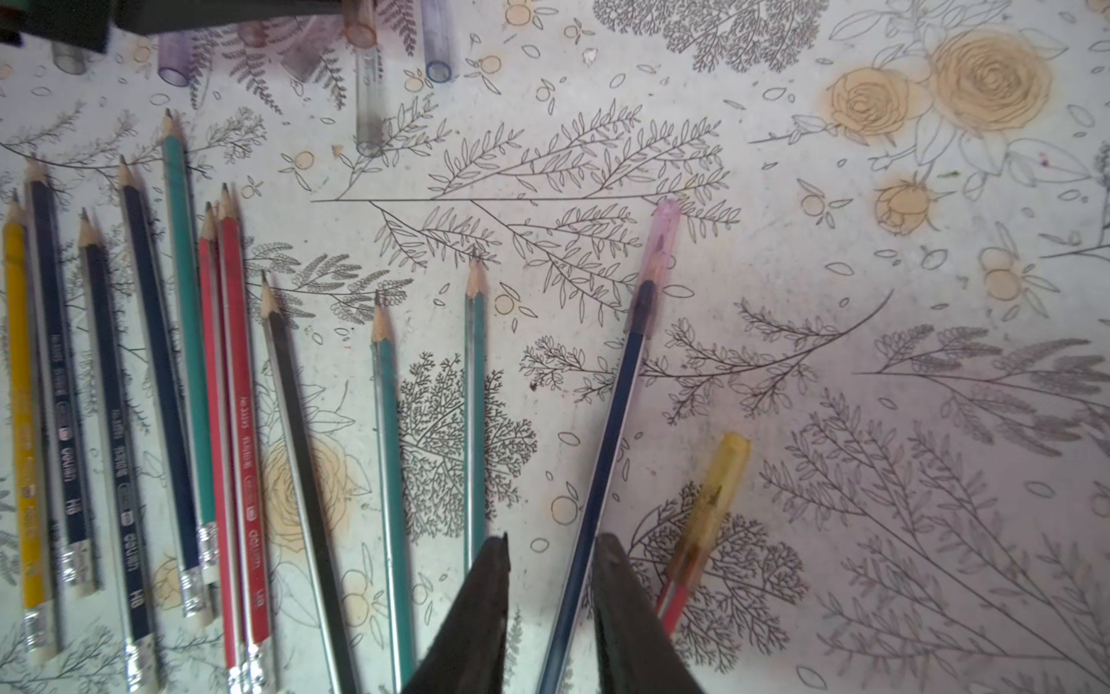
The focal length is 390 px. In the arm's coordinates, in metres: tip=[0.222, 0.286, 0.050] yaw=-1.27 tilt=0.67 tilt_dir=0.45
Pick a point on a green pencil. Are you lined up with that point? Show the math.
Green pencil: at (191, 333)
Spot straight below the gripper: (563, 524)
Error right in the image ≈ -0.147 m
Error up in the image ≈ 0.062 m
Image right, in the arm's axes = (cos(yaw), sin(yaw)) = (cos(-1.27), sin(-1.27)) = (0.296, -0.955)
Image up, in the arm's axes = (-sin(yaw), cos(yaw)) = (0.955, 0.296)
Move = error right × image right + error up × image up = -0.147 × (0.296, -0.955) + 0.062 × (0.955, 0.296) = (0.016, 0.159) m
Target = tip + move = (0.222, 0.286) + (0.016, 0.159) = (0.238, 0.445) m
Length of the move = √(0.016² + 0.159²) = 0.160 m
Lined up (within 0.02 m)? 0.160 ≥ 0.02, so no
